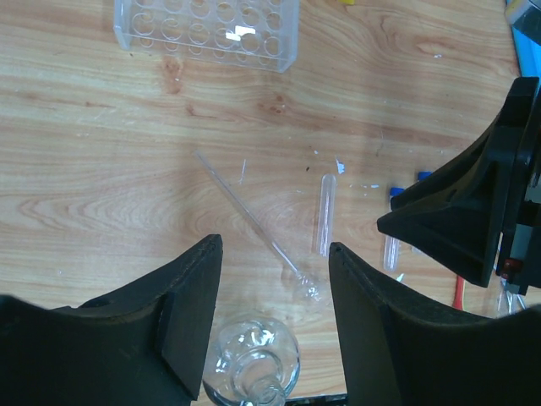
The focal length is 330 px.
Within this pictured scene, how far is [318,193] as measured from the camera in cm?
31.0

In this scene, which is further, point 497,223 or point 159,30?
point 159,30

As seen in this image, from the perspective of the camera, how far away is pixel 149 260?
0.271 meters

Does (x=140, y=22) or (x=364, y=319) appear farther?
(x=140, y=22)

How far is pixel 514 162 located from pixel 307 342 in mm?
244

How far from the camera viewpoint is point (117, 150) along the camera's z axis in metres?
0.259

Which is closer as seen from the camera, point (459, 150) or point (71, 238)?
point (71, 238)

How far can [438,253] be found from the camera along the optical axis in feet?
0.710

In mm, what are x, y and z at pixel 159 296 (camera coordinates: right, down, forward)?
(-29, 22, 81)

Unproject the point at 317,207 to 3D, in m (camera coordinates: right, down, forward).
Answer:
(0.039, 0.002, 0.311)

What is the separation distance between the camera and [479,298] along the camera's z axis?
0.374 metres

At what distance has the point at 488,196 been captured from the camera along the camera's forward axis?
0.165 meters

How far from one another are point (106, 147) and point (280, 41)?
0.160 meters

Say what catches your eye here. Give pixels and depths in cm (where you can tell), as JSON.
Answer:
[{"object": "thin glass rod", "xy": [246, 212]}, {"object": "bare test tube", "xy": [323, 214], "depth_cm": 31.2}]

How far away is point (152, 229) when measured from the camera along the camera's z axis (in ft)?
0.888

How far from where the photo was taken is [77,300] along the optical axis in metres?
0.258

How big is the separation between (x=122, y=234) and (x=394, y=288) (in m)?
0.233

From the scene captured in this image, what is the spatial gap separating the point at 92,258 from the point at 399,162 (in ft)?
0.960
